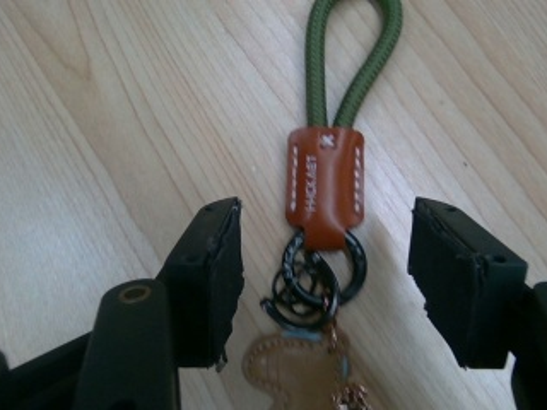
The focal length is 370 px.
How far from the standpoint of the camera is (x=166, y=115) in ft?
0.454

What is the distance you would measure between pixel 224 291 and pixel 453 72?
11.4 centimetres

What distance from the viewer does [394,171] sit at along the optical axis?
12.8cm

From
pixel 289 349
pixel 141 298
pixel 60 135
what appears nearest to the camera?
pixel 141 298

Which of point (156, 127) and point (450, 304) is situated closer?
point (450, 304)

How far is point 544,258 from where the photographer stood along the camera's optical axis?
0.120 meters

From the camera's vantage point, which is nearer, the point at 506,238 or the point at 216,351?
the point at 216,351

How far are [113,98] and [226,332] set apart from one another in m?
0.102

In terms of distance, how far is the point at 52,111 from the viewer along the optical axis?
0.142m

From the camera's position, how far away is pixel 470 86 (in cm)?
13.1

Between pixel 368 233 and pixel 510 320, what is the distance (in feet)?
0.204

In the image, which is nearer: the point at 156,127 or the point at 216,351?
the point at 216,351

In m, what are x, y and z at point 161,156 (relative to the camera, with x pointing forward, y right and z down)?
(0.136, -0.040, -0.018)

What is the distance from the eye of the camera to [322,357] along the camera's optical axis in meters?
0.117

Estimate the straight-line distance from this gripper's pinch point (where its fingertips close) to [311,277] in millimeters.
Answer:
21

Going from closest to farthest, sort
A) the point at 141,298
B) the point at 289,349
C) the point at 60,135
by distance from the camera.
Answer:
the point at 141,298 → the point at 289,349 → the point at 60,135

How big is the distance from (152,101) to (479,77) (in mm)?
120

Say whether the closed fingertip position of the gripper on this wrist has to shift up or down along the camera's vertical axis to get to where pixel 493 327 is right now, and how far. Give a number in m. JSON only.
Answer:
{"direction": "down", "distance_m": 0.016}

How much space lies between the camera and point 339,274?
124mm

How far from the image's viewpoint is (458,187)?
0.413ft

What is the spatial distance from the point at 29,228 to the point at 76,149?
0.105ft

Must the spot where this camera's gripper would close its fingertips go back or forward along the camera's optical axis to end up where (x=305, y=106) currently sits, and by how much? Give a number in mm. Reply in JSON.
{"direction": "forward", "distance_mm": 23}

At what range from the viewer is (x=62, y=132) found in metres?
0.141

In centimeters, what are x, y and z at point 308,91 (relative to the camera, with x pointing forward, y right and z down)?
(13.0, 1.2, -4.0)

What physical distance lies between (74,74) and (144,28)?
0.104 feet

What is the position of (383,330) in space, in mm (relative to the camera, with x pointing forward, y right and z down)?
(121, 37, 42)

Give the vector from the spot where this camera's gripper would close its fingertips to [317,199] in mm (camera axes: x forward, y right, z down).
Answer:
(6, -1, -8)
